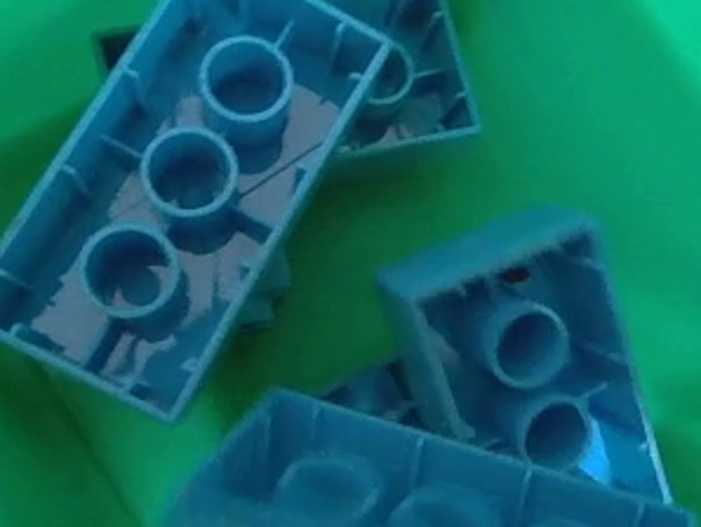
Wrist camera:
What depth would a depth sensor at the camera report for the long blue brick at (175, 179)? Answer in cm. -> 13.8
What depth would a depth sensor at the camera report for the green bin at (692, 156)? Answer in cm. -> 13.1
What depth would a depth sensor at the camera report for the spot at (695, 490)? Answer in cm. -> 18.1
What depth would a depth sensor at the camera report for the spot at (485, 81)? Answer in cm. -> 17.5
